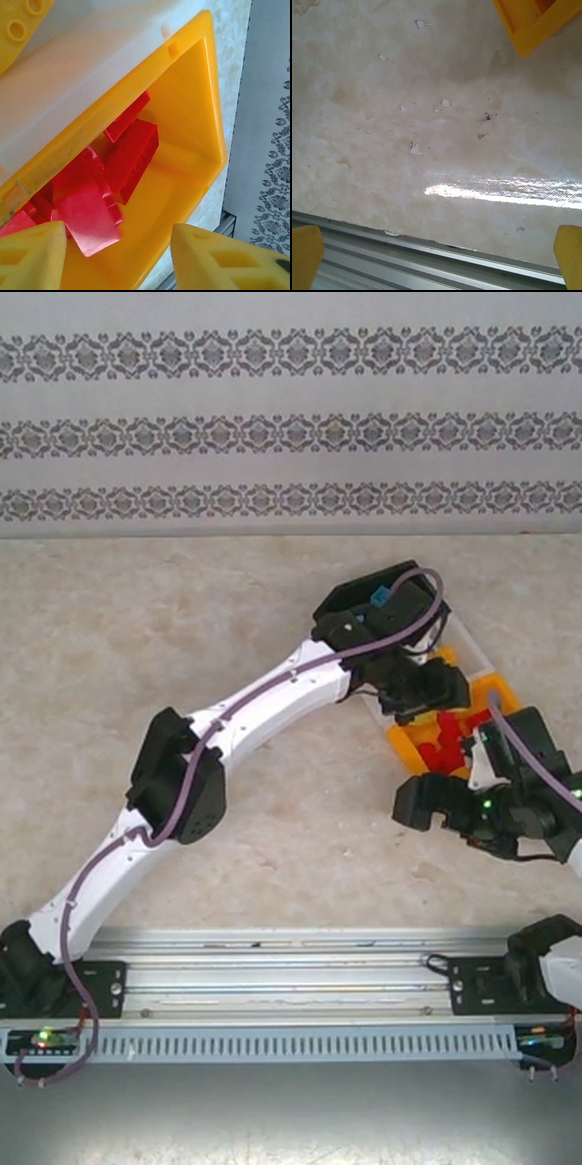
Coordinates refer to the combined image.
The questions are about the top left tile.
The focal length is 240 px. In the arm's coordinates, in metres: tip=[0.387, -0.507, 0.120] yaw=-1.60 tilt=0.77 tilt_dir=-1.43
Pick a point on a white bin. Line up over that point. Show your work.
White bin: pixel (49, 102)
Where the gripper would land: (100, 220)
Gap right in the image ≈ -0.016 m
Gap up in the image ≈ 0.052 m
Image right, in the arm's axes = (cos(yaw), sin(yaw)) = (cos(-1.60), sin(-1.60)) = (-0.029, -1.000)
Image up, in the arm's axes = (-sin(yaw), cos(yaw)) = (1.000, -0.029)
Move = gap right × image right + gap up × image up = -0.016 × (-0.029, -1.000) + 0.052 × (1.000, -0.029) = (0.052, 0.014) m
Goal = tip + move = (0.387, -0.507) + (0.052, 0.014) = (0.439, -0.493) m
Length of the move = √(0.052² + 0.014²) = 0.054 m
Already lined up (within 0.02 m)? 0.054 ≥ 0.02, so no
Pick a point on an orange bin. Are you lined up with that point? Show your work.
Orange bin: pixel (194, 115)
Where the gripper would land: (100, 220)
Gap right in the image ≈ 0.097 m
Gap up in the image ≈ 0.030 m
Image right, in the arm's axes = (cos(yaw), sin(yaw)) = (cos(-1.60), sin(-1.60)) = (-0.029, -1.000)
Image up, in the arm's axes = (-sin(yaw), cos(yaw)) = (1.000, -0.029)
Move = gap right × image right + gap up × image up = 0.097 × (-0.029, -1.000) + 0.030 × (1.000, -0.029) = (0.027, -0.098) m
Goal = tip + move = (0.387, -0.507) + (0.027, -0.098) = (0.414, -0.605) m
Length of the move = √(0.027² + (-0.098)²) = 0.102 m
Lined up (within 0.02 m)? 0.102 ≥ 0.02, so no
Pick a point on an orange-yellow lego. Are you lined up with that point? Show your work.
Orange-yellow lego: pixel (0, 30)
Where the gripper would land: (100, 220)
Gap right in the image ≈ -0.009 m
Gap up in the image ≈ 0.079 m
Image right, in the arm's axes = (cos(yaw), sin(yaw)) = (cos(-1.60), sin(-1.60)) = (-0.029, -1.000)
Image up, in the arm's axes = (-sin(yaw), cos(yaw)) = (1.000, -0.029)
Move = gap right × image right + gap up × image up = -0.009 × (-0.029, -1.000) + 0.079 × (1.000, -0.029) = (0.079, 0.007) m
Goal = tip + move = (0.387, -0.507) + (0.079, 0.007) = (0.466, -0.500) m
Length of the move = √(0.079² + 0.007²) = 0.079 m
Lined up (within 0.02 m)? 0.079 ≥ 0.02, so no
